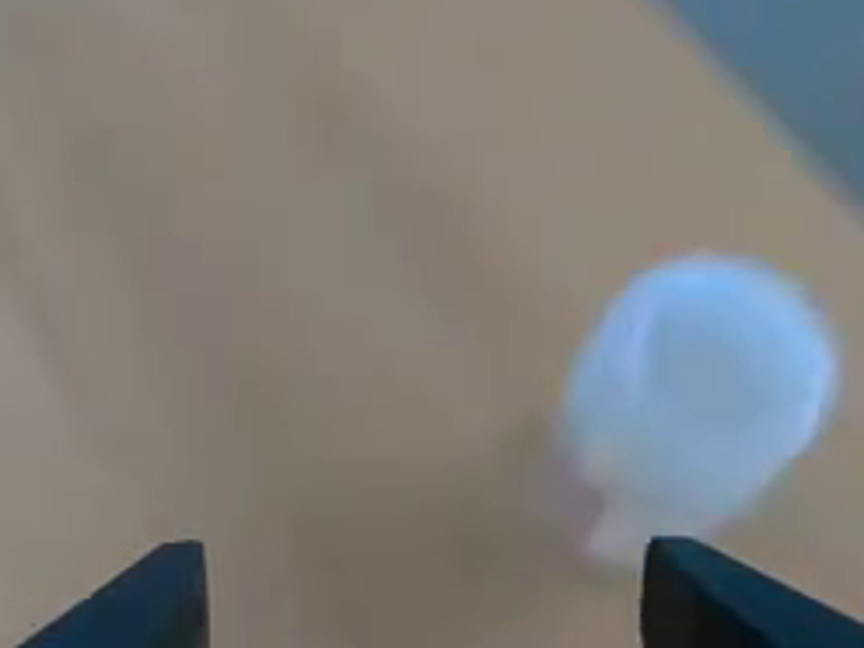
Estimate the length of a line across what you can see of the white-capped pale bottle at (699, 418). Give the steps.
True size ~ 3.6 cm
Edges: (630, 280), (745, 509)
Size in the image = sqrt((745 - 630)**2 + (509 - 280)**2) = 256 px
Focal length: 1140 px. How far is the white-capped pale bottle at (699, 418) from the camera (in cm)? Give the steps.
Depth = focal length * true size / size in the image = 1140 * 3.6 / 256 = 16.0 cm
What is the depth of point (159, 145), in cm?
23.3
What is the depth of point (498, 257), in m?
0.224
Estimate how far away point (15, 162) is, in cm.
23.2
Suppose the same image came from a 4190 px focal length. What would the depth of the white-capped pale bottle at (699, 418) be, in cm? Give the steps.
Depth = focal length * true size / size in the image = 4190 * 3.6 / 256 = 58.9 cm
